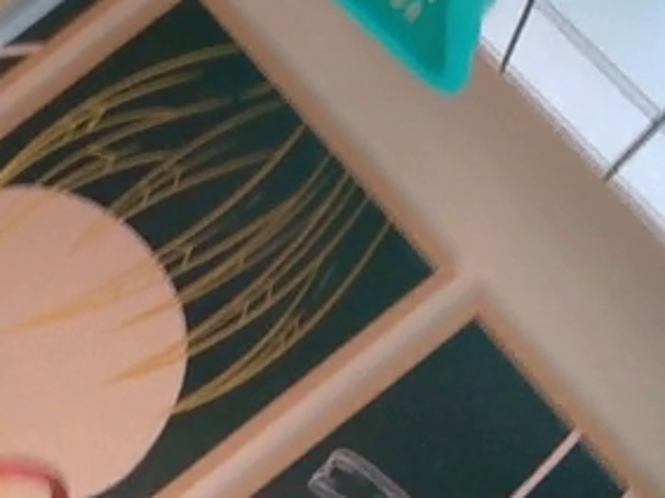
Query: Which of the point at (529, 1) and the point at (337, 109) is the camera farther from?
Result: point at (337, 109)
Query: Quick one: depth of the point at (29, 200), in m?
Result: 0.730
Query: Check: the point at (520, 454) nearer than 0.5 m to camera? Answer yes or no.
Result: No.
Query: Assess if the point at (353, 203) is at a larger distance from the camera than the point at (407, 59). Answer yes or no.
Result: Yes.
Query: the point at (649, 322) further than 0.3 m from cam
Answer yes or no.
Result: Yes.
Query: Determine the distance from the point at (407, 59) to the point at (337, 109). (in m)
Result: 0.276
